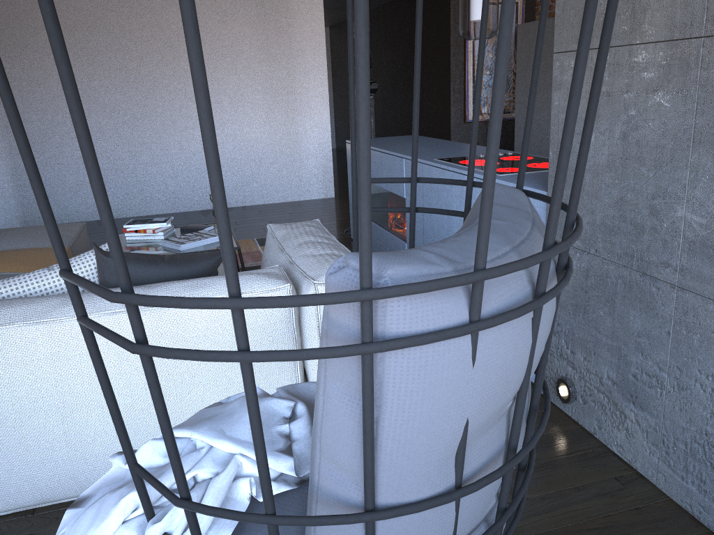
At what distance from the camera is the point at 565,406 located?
240cm

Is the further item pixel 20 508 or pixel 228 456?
pixel 20 508

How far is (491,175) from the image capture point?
0.57 metres

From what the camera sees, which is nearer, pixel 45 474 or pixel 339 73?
pixel 45 474

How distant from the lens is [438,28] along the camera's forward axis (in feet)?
24.8

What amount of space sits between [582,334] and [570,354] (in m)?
0.13

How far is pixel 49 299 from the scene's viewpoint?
196 centimetres

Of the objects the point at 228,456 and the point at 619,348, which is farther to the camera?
the point at 619,348

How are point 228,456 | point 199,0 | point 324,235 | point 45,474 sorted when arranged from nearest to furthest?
point 228,456
point 45,474
point 324,235
point 199,0

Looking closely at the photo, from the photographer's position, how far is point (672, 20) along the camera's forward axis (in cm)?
166

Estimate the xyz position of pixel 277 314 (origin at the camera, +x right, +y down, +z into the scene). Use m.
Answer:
(-0.26, 0.14, 2.04)

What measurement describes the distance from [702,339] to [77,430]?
185 centimetres

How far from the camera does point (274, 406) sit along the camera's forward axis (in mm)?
995

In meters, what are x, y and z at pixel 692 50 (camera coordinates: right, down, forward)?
(0.87, -0.58, 1.61)

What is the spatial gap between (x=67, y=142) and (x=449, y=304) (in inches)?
265

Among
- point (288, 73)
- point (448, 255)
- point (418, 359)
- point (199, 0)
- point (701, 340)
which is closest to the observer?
point (418, 359)

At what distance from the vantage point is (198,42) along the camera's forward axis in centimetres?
48

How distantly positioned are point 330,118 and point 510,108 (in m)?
5.99

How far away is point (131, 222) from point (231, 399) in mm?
3067

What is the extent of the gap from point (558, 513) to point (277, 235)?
5.28 feet

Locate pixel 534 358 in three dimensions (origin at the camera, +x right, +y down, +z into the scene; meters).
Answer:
(0.22, 0.11, 0.76)

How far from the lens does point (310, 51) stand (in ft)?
22.5

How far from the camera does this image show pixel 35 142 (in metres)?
6.34
